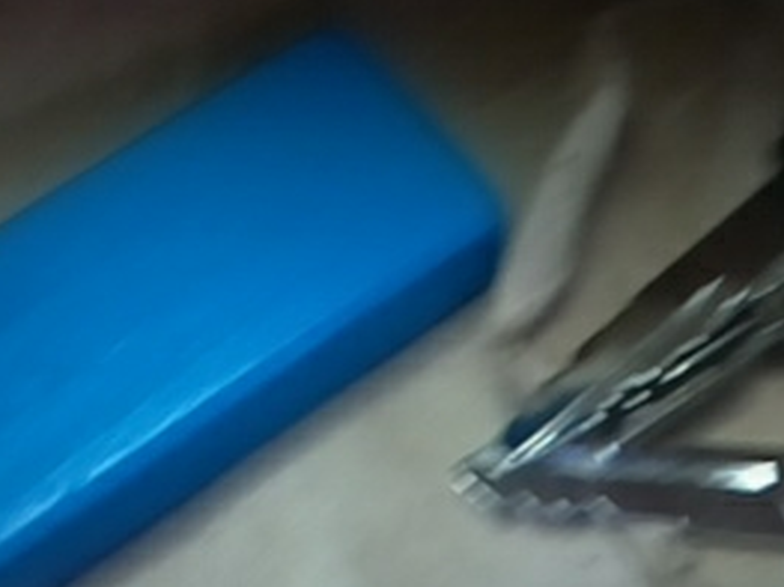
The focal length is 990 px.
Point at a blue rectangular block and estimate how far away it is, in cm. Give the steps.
Pixel: (70, 376)
Endpoints: (78, 177), (257, 445)
Apparent span = sqrt((257 - 78)**2 + (445 - 177)**2) = 322 px
Physical span ~ 3.1 cm
Distance from the camera = focal length * physical span / apparent span = 990 * 3.1 / 322 = 9.5 cm
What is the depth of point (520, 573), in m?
0.094
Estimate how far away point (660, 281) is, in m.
0.100
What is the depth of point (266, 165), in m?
0.096
